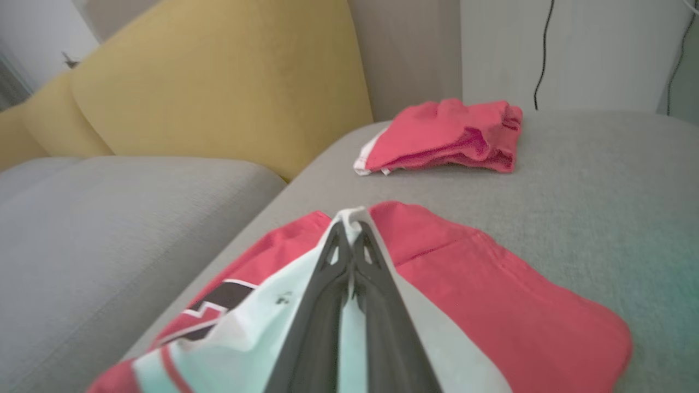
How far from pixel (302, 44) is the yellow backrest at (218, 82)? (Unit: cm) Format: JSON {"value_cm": 18.8}
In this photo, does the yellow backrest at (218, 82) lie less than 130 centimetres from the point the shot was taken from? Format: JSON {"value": true}
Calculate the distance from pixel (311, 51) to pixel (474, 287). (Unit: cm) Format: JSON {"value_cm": 49.5}
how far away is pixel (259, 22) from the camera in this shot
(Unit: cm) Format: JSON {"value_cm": 42.9}
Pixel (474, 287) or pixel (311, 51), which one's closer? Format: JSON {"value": "pixel (474, 287)"}
